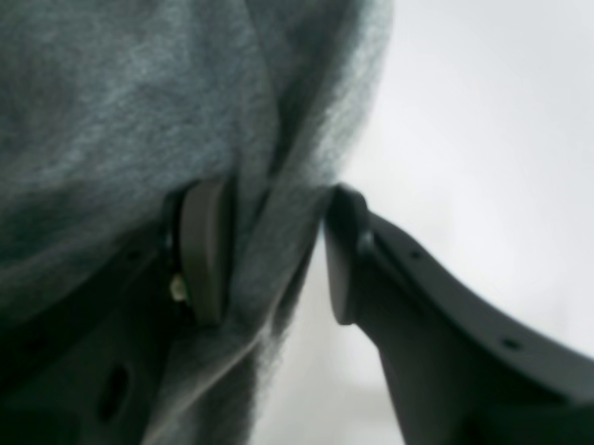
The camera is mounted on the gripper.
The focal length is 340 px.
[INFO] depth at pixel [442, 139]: 15.3 centimetres
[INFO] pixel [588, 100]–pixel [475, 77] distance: 5.3 centimetres
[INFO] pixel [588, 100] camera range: 16.0 centimetres
